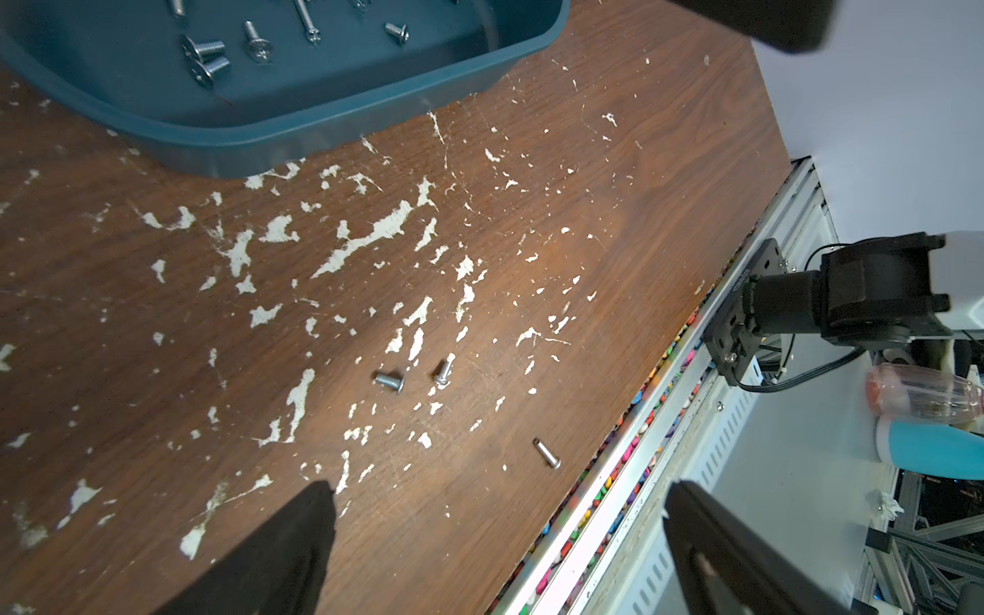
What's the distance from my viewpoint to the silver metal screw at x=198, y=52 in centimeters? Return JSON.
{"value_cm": 16.0}
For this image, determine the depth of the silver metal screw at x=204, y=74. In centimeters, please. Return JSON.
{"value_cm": 16.1}
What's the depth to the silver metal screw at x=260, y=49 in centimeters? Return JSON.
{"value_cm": 17.3}
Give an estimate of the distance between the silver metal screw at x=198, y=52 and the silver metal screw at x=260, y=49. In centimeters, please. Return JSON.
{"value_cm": 2.6}
